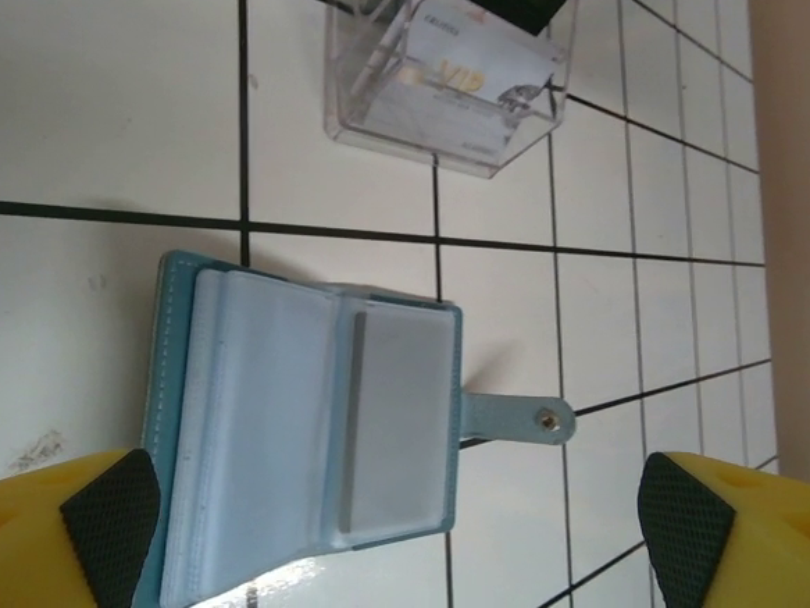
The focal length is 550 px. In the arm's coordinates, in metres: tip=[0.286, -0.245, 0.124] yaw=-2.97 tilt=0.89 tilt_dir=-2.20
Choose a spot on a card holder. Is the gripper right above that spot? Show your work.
Card holder: at (268, 426)
Spot straight below the gripper: (197, 420)
Offset right in the image: about 0.028 m
Offset up in the image: about -0.005 m
Image right, in the arm's axes = (cos(yaw), sin(yaw)) = (cos(-2.97), sin(-2.97)) = (-0.985, -0.171)
Image up, in the arm's axes = (-sin(yaw), cos(yaw)) = (0.171, -0.985)
Move = offset right * image right + offset up * image up = 0.028 * (-0.985, -0.171) + (-0.005) * (0.171, -0.985) = (-0.028, 0.000) m
Goal = tip + move = (0.286, -0.245) + (-0.028, 0.000) = (0.258, -0.245) m
Distance to move = sqrt((-0.028)^2 + 0.000^2) = 0.028 m
Lined up (within 0.02 m)? 0.028 >= 0.02, so no
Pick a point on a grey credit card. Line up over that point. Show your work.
Grey credit card: at (395, 422)
Spot straight below the gripper: (197, 420)
Offset right in the image: about 0.090 m
Offset up in the image: about -0.010 m
Image right, in the arm's axes = (cos(yaw), sin(yaw)) = (cos(-2.97), sin(-2.97)) = (-0.985, -0.171)
Image up, in the arm's axes = (-sin(yaw), cos(yaw)) = (0.171, -0.985)
Move = offset right * image right + offset up * image up = 0.090 * (-0.985, -0.171) + (-0.010) * (0.171, -0.985) = (-0.090, -0.006) m
Goal = tip + move = (0.286, -0.245) + (-0.090, -0.006) = (0.196, -0.251) m
Distance to move = sqrt((-0.090)^2 + (-0.006)^2) = 0.090 m
Lined up before moving (within 0.02 m)? 0.090 >= 0.02, so no
